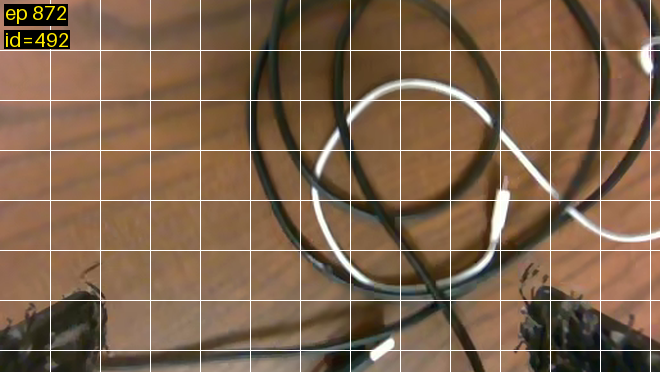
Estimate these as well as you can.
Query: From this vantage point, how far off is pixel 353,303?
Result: around 8.0 inches
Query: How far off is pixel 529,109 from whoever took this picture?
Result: around 8.4 inches
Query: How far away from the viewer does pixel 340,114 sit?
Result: around 7.9 inches
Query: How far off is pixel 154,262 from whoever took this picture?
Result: around 7.6 inches
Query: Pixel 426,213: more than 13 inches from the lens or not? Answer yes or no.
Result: no
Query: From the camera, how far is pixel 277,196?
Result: around 7.9 inches
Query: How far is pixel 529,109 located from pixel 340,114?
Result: around 3.8 inches
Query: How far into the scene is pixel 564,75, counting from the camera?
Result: around 8.5 inches
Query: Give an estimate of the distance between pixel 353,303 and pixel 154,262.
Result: around 3.8 inches
